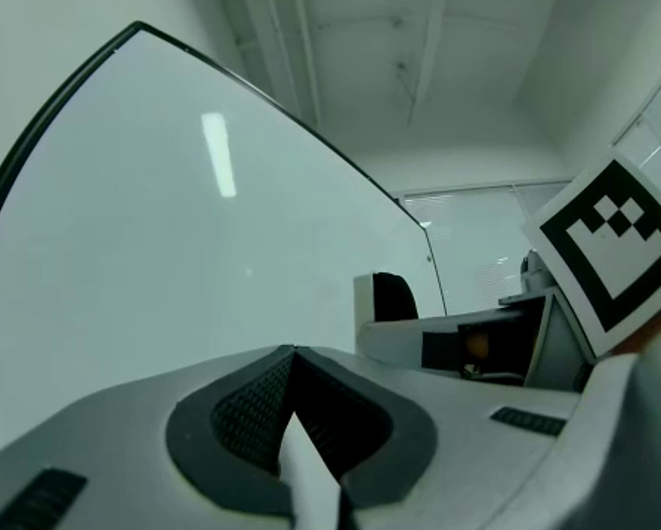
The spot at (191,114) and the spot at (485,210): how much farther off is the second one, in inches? Roughly 69.0 inches.
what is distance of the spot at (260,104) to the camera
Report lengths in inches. Maybe 12.5 inches.
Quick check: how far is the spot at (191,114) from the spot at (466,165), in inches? Estimated: 101.4 inches.
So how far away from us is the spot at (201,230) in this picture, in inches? 7.6 inches or so.
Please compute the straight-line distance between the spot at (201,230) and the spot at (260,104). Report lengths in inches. About 10.9 inches, straight-line.
